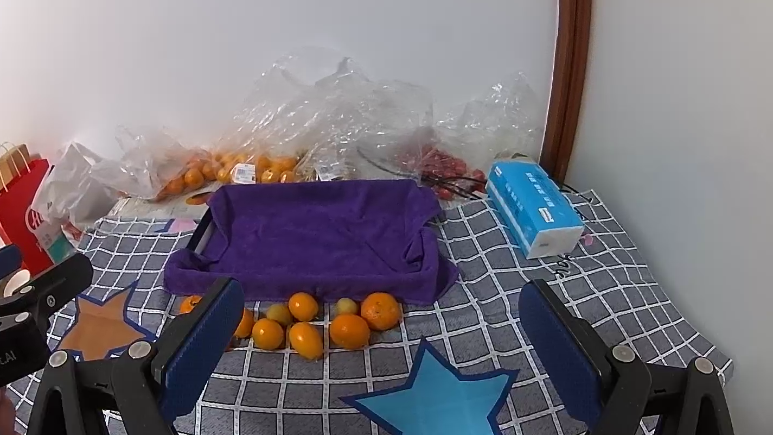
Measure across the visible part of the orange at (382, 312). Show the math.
True size: about 4.2 cm
Endpoints: (368, 296), (394, 326)
Size in the image = sqrt((394 - 368)^2 + (326 - 296)^2) = 40 px
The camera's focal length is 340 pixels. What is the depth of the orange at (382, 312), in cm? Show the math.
Depth = focal length * true size / size in the image = 340 * 4.2 / 40 = 35.7 cm
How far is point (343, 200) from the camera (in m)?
0.53
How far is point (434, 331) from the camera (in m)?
0.33
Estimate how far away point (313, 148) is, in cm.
56.0
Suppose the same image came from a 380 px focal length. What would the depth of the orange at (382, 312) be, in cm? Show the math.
Depth = focal length * true size / size in the image = 380 * 4.2 / 40 = 39.9 cm
